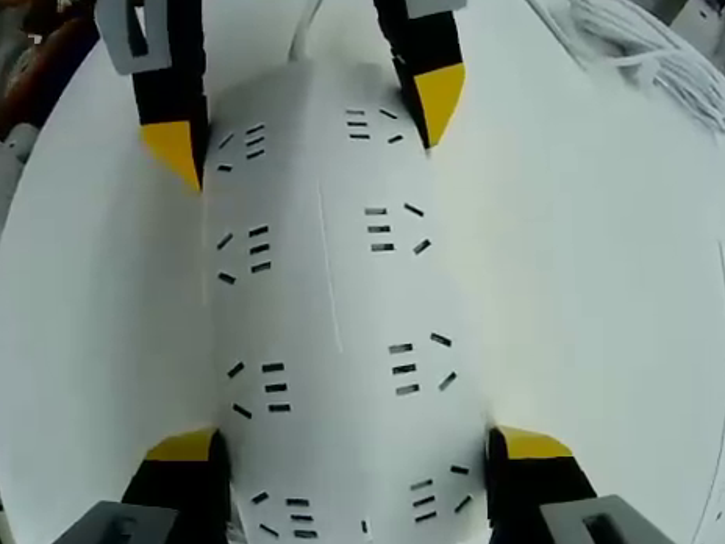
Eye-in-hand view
nearest pick (the point at (313, 25), the point at (342, 169)): The point at (342, 169).
nearest pick (the point at (369, 446), the point at (110, 188)): The point at (369, 446).
nearest pick (the point at (382, 275), the point at (107, 236)): The point at (382, 275).
